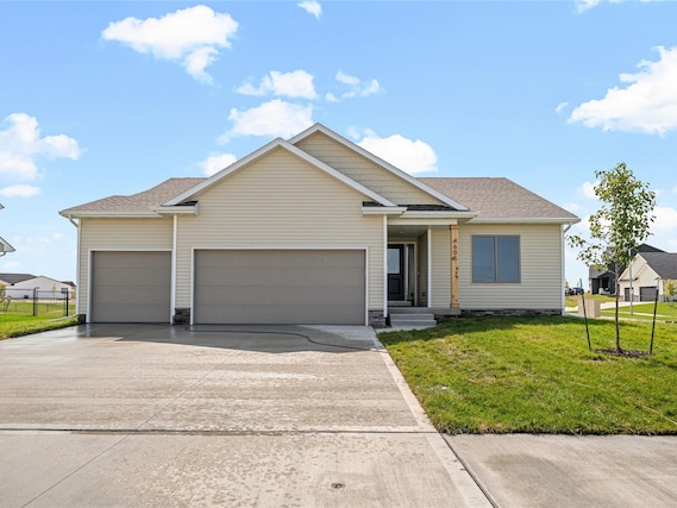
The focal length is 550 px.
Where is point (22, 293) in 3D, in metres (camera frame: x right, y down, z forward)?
(-39.67, 4.92, 68.66)

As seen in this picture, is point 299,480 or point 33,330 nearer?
point 299,480

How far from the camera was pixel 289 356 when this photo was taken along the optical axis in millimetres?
10165

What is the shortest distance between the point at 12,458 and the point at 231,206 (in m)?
11.1

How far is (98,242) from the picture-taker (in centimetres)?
1651

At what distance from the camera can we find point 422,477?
4404mm

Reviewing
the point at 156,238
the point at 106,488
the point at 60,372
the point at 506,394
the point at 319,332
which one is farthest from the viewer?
the point at 156,238

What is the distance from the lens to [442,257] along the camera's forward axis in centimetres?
1711

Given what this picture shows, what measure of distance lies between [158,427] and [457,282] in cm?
1222

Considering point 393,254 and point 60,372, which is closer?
point 60,372

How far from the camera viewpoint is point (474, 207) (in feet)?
59.1

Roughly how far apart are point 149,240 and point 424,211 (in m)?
8.20

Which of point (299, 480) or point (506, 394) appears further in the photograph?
point (506, 394)

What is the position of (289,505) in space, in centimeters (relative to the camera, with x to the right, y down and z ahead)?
(-34, 176, 387)

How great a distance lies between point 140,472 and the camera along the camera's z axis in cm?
446

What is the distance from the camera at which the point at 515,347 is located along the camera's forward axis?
33.5 ft

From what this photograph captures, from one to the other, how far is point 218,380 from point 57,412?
2292 mm

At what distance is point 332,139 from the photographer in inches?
678

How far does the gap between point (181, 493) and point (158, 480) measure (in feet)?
1.16

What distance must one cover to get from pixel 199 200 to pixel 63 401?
934cm

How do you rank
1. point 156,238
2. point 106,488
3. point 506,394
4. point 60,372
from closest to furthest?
point 106,488
point 506,394
point 60,372
point 156,238

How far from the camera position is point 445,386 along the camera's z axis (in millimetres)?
7454

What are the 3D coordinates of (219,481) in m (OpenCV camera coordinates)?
(-0.92, 1.76, 4.28)
